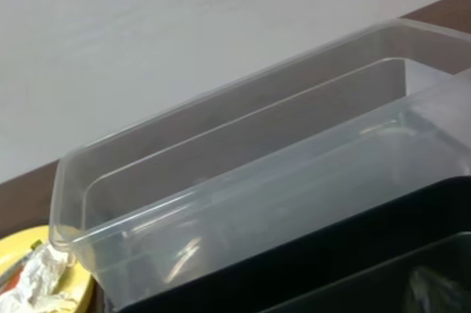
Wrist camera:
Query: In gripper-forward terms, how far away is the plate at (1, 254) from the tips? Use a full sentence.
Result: Ignoring sideways offset, the plate at (1, 254) is ahead of the fingertips along the gripper's axis by 11.0 inches.
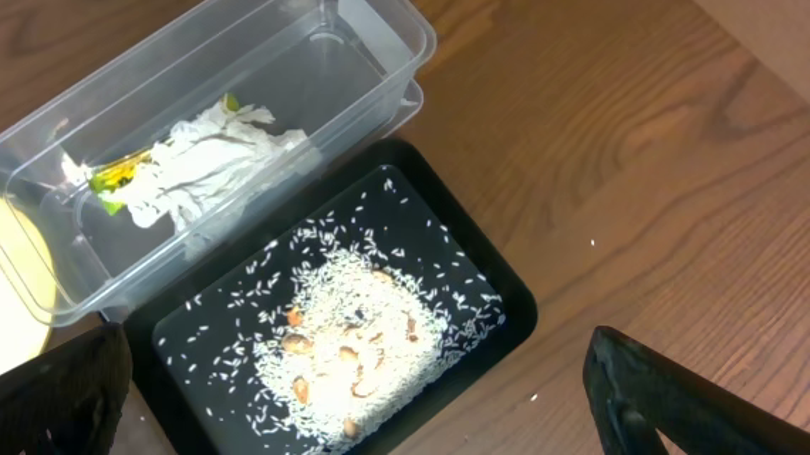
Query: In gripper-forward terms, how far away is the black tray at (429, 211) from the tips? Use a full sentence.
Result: Ignoring sideways offset, the black tray at (429, 211) is ahead of the fingertips along the gripper's axis by 11.4 inches.
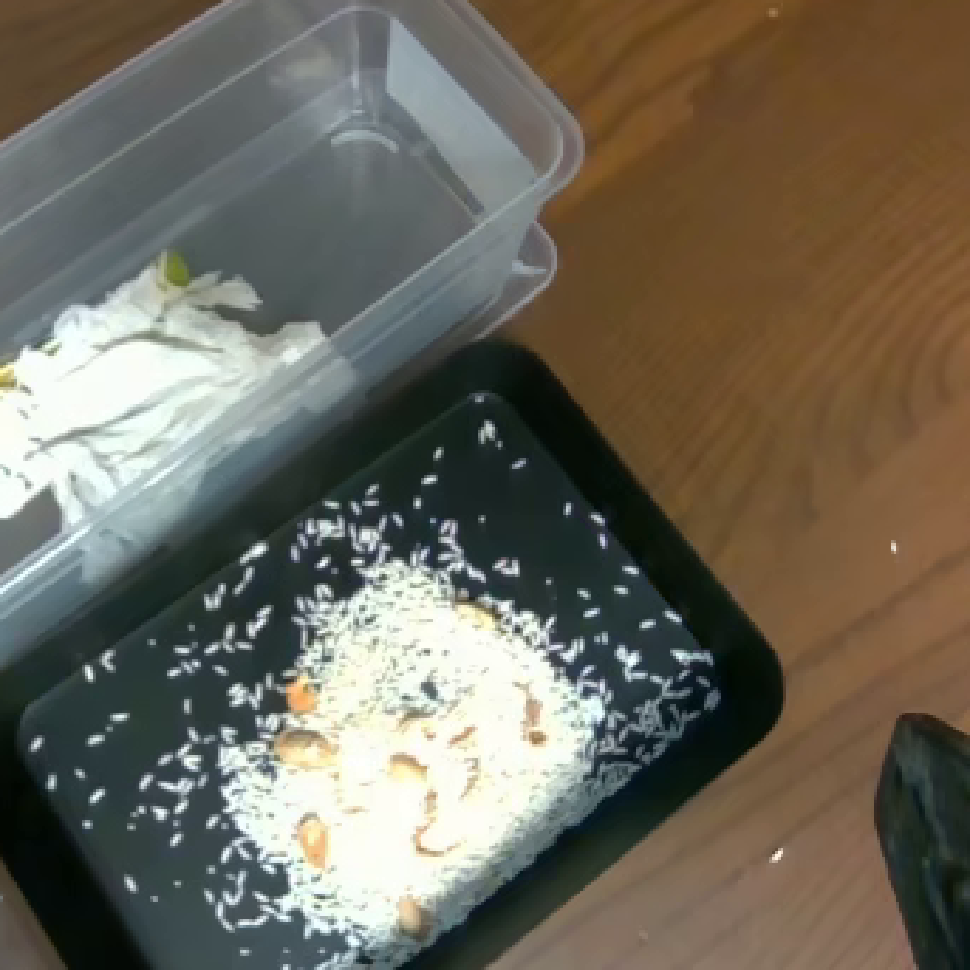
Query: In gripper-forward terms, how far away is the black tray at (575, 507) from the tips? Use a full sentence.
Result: Ignoring sideways offset, the black tray at (575, 507) is ahead of the fingertips along the gripper's axis by 11.1 inches.
